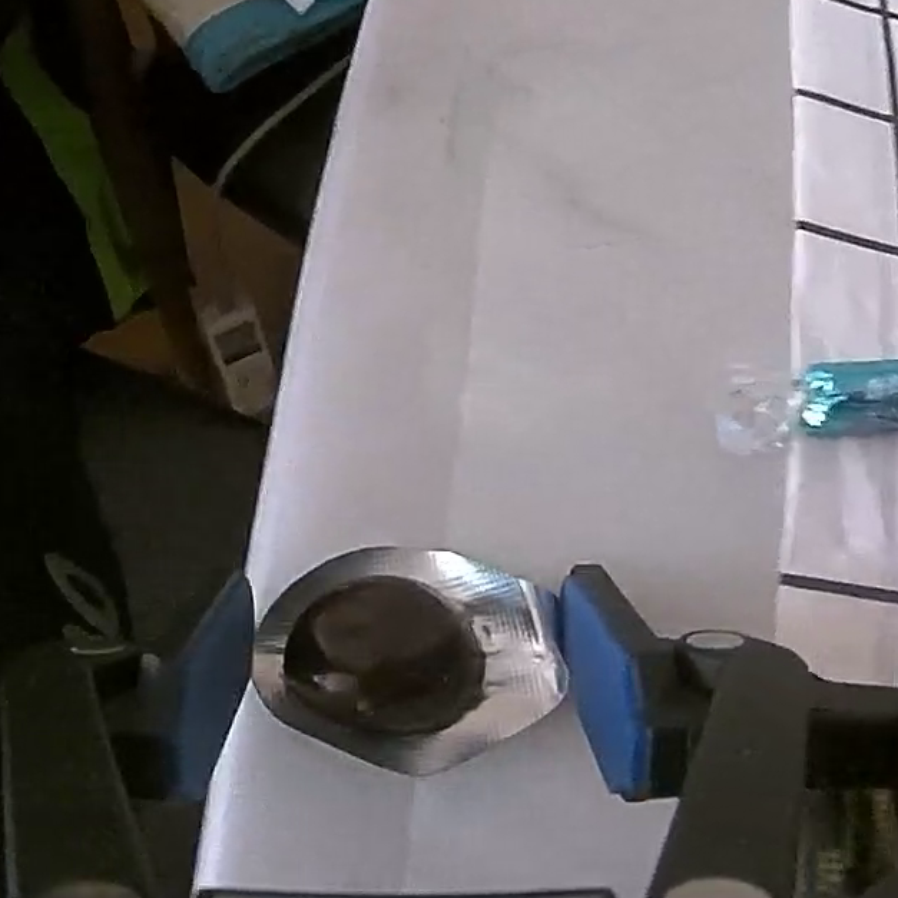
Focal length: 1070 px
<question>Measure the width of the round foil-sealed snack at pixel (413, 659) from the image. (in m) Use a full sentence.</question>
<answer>The round foil-sealed snack at pixel (413, 659) is roughly 0.04 metres across.</answer>
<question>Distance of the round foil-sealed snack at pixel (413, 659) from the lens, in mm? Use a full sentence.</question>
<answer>The round foil-sealed snack at pixel (413, 659) has a depth from the camera of 146 millimetres.</answer>
